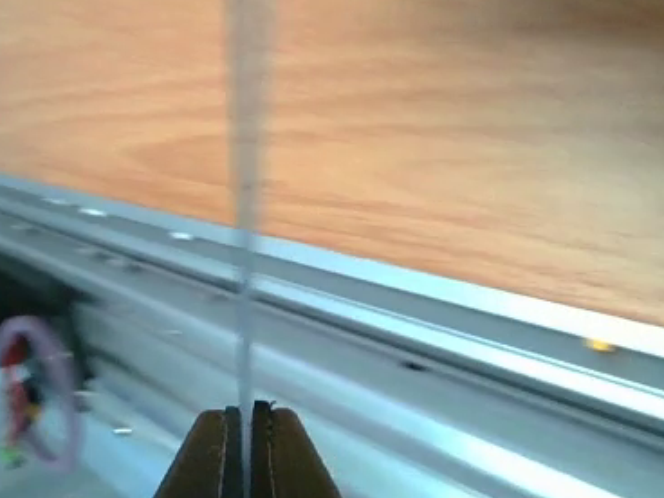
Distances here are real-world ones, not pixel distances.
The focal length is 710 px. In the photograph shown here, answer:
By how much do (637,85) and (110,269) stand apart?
238 millimetres

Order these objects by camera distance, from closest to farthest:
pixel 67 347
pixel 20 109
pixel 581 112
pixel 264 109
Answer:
pixel 581 112, pixel 264 109, pixel 20 109, pixel 67 347

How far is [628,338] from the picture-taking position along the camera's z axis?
151 mm

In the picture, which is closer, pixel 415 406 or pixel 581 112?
pixel 581 112

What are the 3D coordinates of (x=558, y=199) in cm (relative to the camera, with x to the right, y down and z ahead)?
(4.2, -0.9, 13.8)

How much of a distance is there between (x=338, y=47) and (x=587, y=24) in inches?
2.23

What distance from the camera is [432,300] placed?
20.0 centimetres

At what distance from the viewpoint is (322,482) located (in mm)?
73

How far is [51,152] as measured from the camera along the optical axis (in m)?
0.291

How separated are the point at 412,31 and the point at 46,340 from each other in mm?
277

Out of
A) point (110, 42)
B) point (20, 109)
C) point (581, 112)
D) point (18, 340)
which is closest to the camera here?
point (581, 112)

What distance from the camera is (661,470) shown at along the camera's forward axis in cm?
15.9

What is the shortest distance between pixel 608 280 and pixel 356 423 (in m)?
0.094

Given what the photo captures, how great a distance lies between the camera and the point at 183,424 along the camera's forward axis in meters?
0.292

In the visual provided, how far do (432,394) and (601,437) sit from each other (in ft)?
0.138

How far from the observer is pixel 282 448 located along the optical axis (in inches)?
3.19

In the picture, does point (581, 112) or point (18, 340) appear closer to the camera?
point (581, 112)

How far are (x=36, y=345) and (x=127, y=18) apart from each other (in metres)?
0.216

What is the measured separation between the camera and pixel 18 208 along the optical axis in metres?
0.353

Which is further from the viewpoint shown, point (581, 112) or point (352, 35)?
point (352, 35)

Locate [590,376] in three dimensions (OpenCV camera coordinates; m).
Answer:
(0.058, 0.029, 0.172)

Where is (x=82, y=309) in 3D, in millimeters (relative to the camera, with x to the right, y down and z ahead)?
(-119, 29, 330)

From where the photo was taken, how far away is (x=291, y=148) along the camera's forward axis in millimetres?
184
